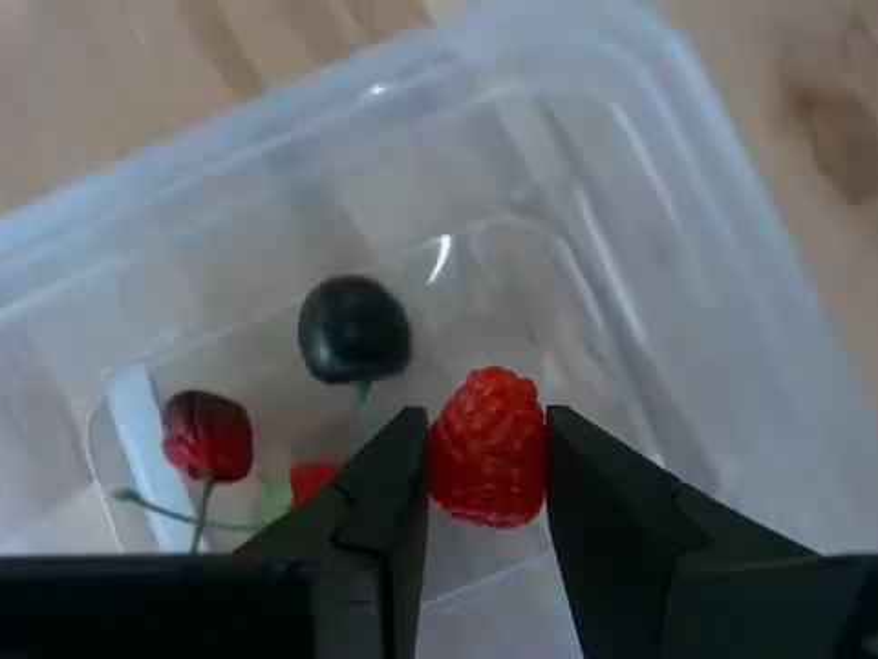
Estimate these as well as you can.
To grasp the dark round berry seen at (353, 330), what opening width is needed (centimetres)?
2.6 centimetres
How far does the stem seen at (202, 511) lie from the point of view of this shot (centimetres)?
14.6 centimetres
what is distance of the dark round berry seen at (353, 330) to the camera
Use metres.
0.133 metres
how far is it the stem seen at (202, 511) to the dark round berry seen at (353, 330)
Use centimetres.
6.1 centimetres
